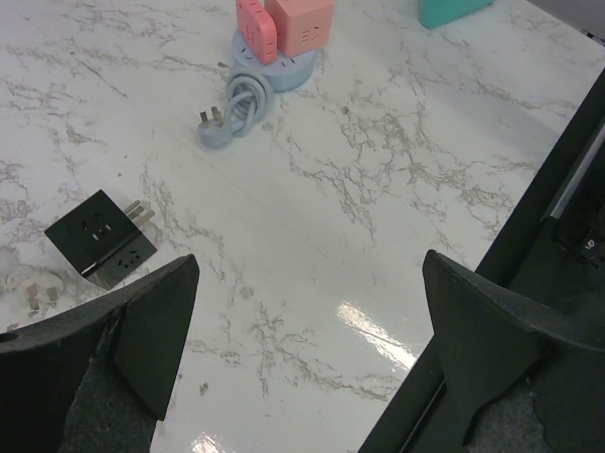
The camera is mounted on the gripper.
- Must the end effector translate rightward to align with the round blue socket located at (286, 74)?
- no
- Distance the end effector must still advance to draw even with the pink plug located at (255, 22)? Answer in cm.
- 33.7 centimetres
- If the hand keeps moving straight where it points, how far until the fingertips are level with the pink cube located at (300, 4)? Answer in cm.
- 36.1 centimetres
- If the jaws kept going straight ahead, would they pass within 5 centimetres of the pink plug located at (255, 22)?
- no
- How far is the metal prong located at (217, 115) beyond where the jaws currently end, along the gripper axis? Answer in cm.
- 27.0 centimetres
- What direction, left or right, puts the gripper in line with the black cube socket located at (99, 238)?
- left
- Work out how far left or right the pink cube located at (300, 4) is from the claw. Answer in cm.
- left 1.2 centimetres
